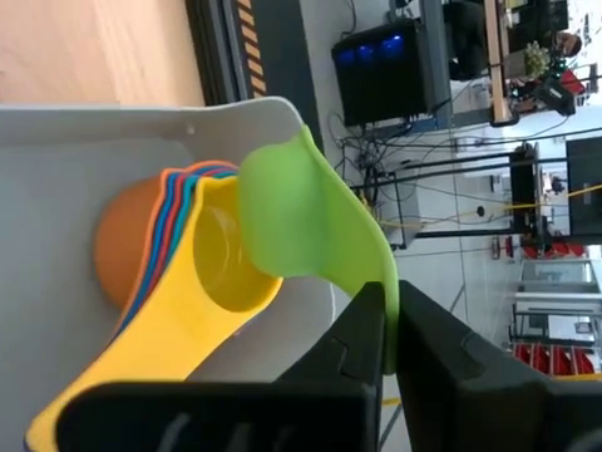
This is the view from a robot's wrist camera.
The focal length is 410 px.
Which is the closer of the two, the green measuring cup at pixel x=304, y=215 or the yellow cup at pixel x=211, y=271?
The green measuring cup.
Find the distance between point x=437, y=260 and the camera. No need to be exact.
347 cm.
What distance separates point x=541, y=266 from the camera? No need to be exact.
547 cm.
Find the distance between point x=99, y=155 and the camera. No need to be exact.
21 cm.
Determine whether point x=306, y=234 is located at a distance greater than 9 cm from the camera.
Yep.
